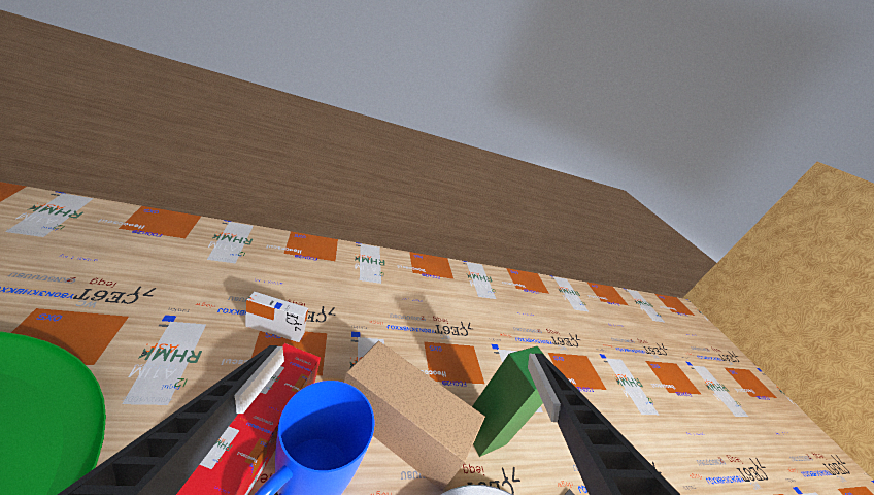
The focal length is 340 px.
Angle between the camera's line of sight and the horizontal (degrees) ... 32
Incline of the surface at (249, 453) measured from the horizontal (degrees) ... 0
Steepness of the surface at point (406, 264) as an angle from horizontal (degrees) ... 0
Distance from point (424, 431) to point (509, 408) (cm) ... 8.5
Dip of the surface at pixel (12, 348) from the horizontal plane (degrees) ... 34
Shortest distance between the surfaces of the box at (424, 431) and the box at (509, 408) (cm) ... 1.2
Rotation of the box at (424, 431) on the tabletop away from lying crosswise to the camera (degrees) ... 28
